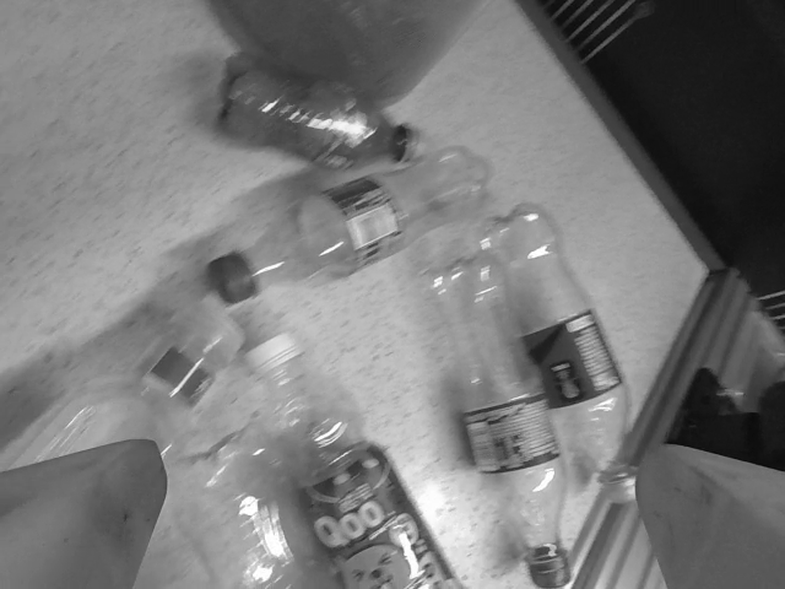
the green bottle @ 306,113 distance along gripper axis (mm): 282
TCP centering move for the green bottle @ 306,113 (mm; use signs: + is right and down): [-66, -34]
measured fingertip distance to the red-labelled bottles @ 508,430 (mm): 256
